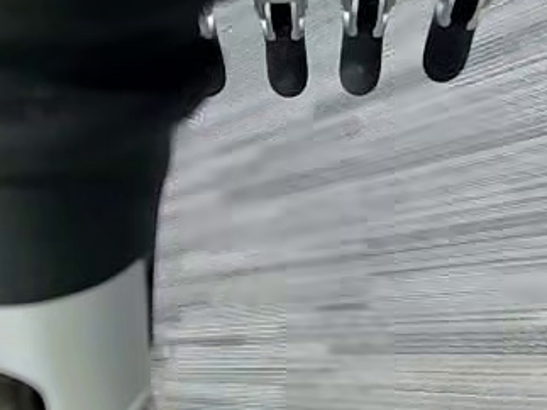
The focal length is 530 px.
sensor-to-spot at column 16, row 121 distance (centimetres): 5.4
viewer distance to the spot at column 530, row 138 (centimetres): 58.1
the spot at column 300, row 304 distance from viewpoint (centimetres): 74.4
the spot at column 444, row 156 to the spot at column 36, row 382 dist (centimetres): 62.1
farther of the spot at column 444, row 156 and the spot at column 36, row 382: spot at column 444, row 156
